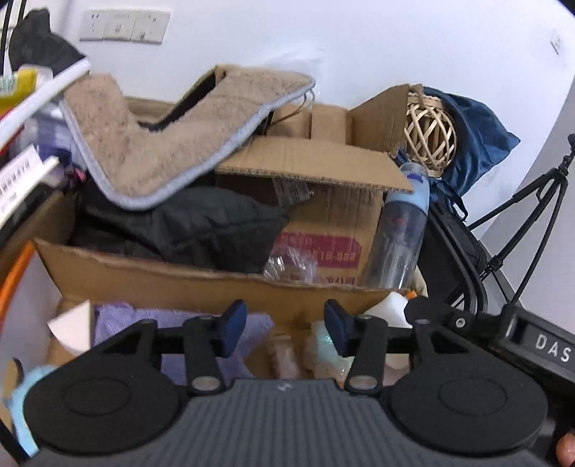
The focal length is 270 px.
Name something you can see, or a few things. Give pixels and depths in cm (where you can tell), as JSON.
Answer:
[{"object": "open cardboard carton", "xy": [323, 201], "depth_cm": 33.1}, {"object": "pale blue plush", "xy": [22, 395]}, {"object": "white sponge wedge", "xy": [72, 327], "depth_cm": 13.9}, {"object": "ball", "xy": [392, 309], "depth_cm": 19.0}, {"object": "purple cloth", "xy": [123, 318], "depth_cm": 16.5}, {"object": "orange-rimmed box", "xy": [180, 284], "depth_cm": 17.1}]

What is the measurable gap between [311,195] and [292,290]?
0.542 ft

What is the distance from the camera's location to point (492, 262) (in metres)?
0.689

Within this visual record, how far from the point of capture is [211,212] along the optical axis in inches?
7.57

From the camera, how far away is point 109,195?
0.166 m

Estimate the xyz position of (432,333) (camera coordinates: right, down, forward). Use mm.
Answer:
(54, 34, 83)

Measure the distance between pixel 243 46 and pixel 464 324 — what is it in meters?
0.640

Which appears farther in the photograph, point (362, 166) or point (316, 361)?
point (362, 166)

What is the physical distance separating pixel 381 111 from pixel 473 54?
52.8 cm

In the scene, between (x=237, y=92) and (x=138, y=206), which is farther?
(x=237, y=92)

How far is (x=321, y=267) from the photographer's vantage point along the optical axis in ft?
1.150

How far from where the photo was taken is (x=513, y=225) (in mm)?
816

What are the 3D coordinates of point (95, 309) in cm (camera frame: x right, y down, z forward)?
(-14.5, 5.3, 16.2)

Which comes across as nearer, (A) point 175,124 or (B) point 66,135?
(B) point 66,135

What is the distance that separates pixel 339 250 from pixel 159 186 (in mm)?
239

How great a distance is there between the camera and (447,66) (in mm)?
525

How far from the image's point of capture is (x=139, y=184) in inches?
7.11

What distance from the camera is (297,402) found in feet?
0.174
